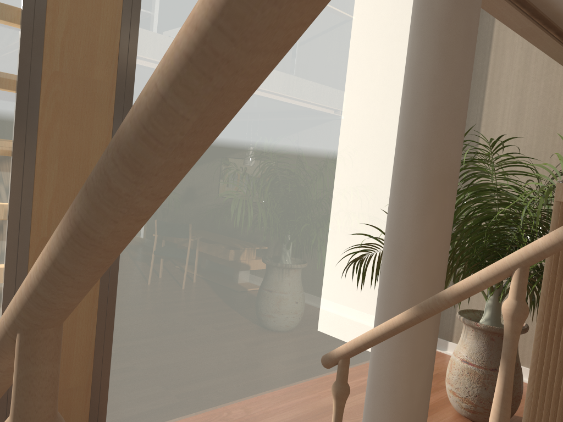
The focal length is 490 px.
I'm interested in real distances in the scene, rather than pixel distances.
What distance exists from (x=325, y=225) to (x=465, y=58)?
8.02 ft

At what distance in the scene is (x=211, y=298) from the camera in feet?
10.3

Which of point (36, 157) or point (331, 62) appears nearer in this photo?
point (36, 157)

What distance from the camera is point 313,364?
12.8 feet

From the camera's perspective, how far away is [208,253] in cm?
307

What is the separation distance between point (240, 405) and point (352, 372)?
3.92 ft

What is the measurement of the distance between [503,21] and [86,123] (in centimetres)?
206

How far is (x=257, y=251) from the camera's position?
3.35 m

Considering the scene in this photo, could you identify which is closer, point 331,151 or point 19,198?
point 19,198

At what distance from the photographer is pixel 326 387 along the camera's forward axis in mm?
3772

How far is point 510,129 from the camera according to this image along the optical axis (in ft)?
14.9

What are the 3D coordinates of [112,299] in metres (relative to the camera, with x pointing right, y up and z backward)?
(-0.92, -0.48, -2.65)

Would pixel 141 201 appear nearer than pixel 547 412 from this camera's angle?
Yes

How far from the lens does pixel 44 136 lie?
7.61 feet

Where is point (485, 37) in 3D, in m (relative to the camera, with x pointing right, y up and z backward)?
(1.98, 1.69, -4.73)

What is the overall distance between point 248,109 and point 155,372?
1.72 metres

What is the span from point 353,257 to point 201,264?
4.99 feet

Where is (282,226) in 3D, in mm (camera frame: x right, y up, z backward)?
(10, -108, -3484)

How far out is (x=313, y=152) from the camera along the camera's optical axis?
3606 millimetres

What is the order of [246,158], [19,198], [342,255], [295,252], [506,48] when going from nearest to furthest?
[19,198] → [246,158] → [295,252] → [342,255] → [506,48]

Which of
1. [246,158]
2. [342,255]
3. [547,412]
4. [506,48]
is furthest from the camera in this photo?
[506,48]

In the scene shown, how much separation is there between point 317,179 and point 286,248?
578 millimetres

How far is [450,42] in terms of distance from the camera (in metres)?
1.41
